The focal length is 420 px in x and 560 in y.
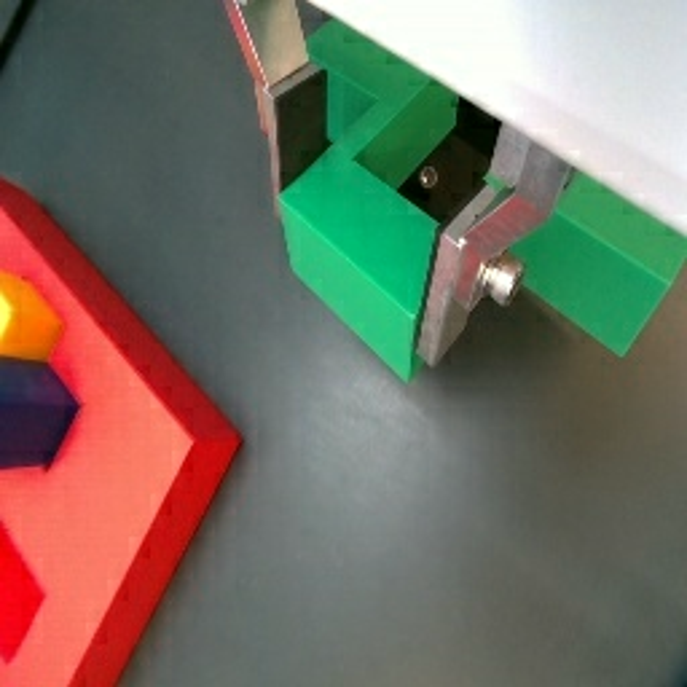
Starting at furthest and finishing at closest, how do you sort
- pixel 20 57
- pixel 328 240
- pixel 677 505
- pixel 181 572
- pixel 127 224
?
pixel 20 57 → pixel 127 224 → pixel 181 572 → pixel 677 505 → pixel 328 240

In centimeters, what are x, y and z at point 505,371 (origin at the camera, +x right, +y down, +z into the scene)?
(8.9, 1.0, 21.8)

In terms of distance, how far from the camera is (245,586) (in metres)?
0.243

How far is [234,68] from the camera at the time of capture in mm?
283

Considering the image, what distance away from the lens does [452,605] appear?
21.3 centimetres

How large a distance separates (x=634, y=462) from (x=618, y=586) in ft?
0.144

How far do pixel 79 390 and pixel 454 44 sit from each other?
22.5 centimetres

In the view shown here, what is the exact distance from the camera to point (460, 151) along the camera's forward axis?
0.752ft

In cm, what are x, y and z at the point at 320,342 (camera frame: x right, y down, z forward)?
(-0.9, -0.2, 24.6)

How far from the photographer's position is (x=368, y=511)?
229mm

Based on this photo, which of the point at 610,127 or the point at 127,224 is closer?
the point at 610,127

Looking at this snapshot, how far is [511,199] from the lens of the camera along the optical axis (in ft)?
0.338

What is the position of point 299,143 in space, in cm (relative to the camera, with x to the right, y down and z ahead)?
(-1.4, -5.7, 15.8)

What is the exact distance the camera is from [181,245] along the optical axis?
0.917 ft

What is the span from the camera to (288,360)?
0.250 metres

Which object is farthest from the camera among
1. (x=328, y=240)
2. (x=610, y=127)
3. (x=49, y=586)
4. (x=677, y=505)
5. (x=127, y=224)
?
(x=127, y=224)

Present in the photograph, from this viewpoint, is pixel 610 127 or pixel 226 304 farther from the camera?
pixel 226 304

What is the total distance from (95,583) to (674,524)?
0.278 meters

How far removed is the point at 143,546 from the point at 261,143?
191 mm

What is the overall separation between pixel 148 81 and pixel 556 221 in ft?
0.934

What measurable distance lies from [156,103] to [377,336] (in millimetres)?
238

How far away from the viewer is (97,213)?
0.989ft

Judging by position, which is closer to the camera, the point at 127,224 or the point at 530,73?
the point at 530,73
